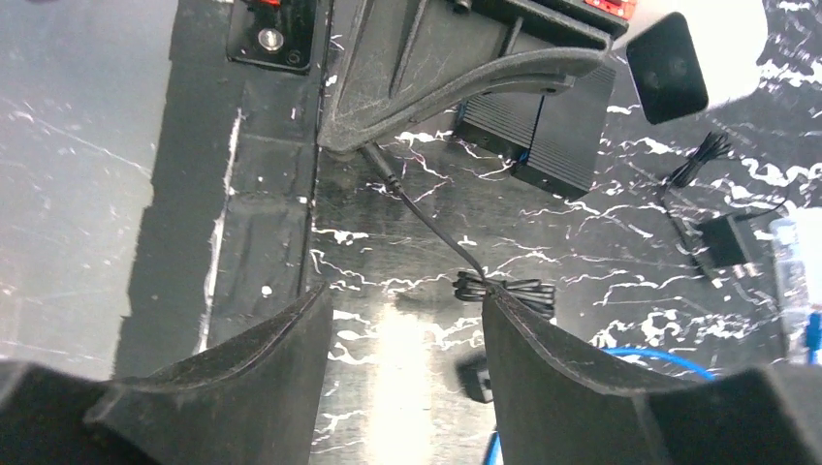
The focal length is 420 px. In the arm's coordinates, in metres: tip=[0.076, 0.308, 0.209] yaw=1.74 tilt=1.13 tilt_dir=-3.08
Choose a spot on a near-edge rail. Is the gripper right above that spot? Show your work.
Near-edge rail: at (270, 194)
Where the gripper would land: (352, 320)
Offset right in the image: about -0.068 m
Offset up in the image: about 0.100 m
Image right, in the arm's axes = (cos(yaw), sin(yaw)) = (cos(1.74), sin(1.74)) = (-0.168, 0.986)
Image up, in the arm's axes = (-sin(yaw), cos(yaw)) = (-0.986, -0.168)
Move = offset right * image right + offset up * image up = -0.068 * (-0.168, 0.986) + 0.100 * (-0.986, -0.168) = (-0.087, -0.084) m
Target = tip + move = (0.076, 0.308) + (-0.087, -0.084) = (-0.011, 0.224) m
Length of the move = sqrt((-0.087)^2 + (-0.084)^2) = 0.121 m
Lined up (within 0.02 m)? 0.121 >= 0.02, so no
